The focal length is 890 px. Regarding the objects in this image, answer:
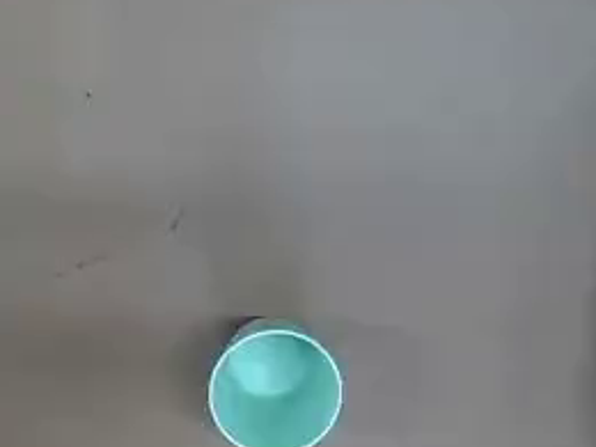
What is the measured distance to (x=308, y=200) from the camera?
23.23 inches

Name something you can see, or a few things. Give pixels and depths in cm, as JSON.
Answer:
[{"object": "cup", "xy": [278, 393], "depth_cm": 58.6}]

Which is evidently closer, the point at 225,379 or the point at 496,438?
the point at 225,379

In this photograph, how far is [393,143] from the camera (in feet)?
1.935

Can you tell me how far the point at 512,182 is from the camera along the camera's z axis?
59.8cm

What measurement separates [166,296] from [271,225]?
0.085 m

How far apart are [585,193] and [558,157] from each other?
0.030m

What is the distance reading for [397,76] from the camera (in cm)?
58.6

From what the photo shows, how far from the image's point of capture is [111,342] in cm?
59.1

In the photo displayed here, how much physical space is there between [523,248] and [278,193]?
0.544 feet

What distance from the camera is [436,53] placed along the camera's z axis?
58.6 centimetres

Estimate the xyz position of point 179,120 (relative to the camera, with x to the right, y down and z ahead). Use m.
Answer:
(-0.078, -0.068, 0.579)

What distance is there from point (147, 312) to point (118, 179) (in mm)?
91

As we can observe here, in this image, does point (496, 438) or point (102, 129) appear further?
point (496, 438)

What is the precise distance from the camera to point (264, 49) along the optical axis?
1.895 feet

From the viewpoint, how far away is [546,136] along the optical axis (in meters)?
0.596

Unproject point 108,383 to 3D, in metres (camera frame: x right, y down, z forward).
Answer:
(-0.129, 0.109, 0.594)
